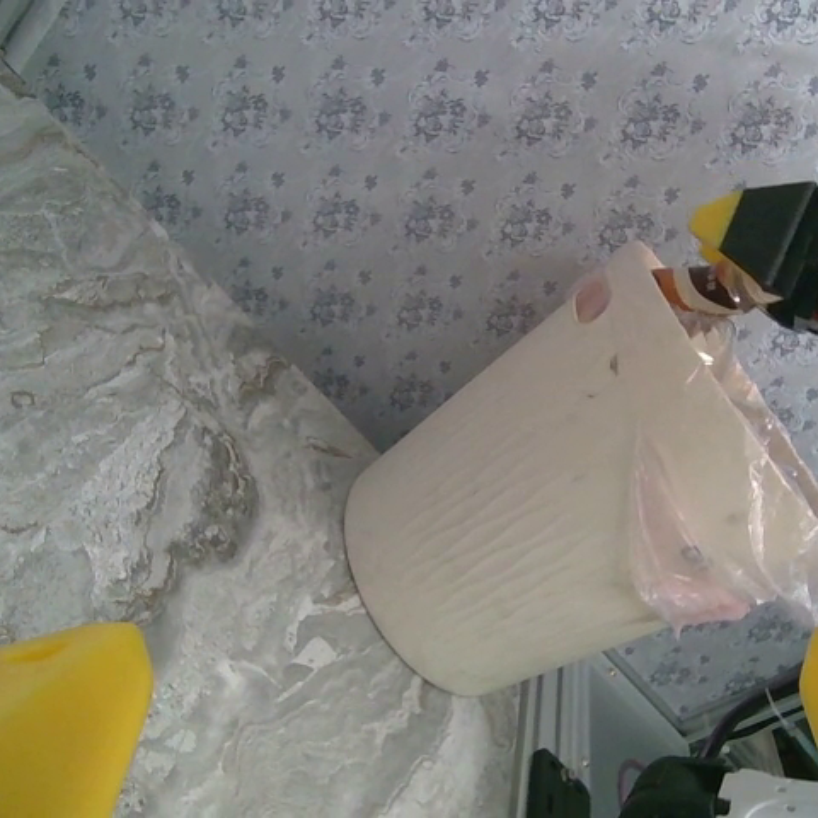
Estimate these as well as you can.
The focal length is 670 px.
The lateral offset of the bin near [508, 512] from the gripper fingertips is 2.4 cm right.
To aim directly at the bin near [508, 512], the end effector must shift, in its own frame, down.
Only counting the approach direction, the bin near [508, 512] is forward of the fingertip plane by 29.7 cm.
